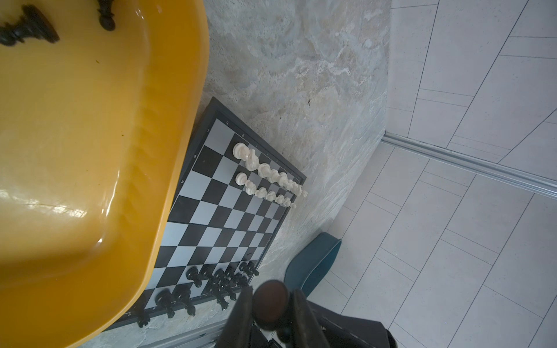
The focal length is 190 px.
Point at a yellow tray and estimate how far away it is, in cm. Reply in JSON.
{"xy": [101, 94], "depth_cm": 14.0}
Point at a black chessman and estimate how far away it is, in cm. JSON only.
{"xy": [182, 299], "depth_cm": 25.4}
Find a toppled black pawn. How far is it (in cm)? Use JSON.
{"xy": [163, 300], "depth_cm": 23.5}
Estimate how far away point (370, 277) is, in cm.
70.2
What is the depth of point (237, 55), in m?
0.206
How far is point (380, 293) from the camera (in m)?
0.676
